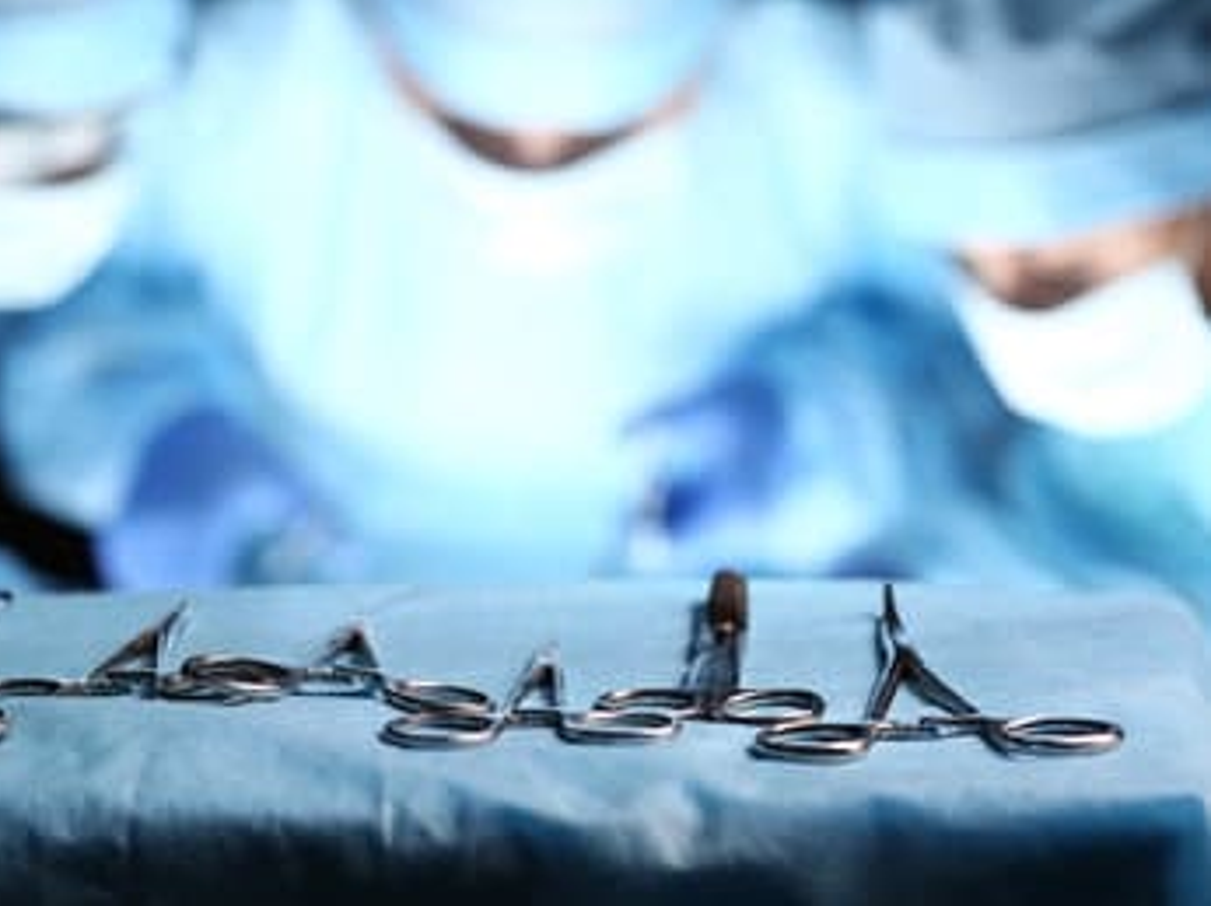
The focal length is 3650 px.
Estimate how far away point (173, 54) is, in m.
1.89
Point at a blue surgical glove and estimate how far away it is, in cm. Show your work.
Pixel: (215, 515)
Opposite edges: (99, 533), (327, 512)
Apparent size = √((327 - 99)² + (533 - 512)²) = 229 px
True size ≈ 11.8 cm
Depth = focal length · true size / apparent size = 3650 · 11.8 / 229 = 188.1 cm
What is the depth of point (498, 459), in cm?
187.1
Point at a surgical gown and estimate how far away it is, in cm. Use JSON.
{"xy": [428, 292], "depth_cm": 187.1}
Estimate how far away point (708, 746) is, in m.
1.39
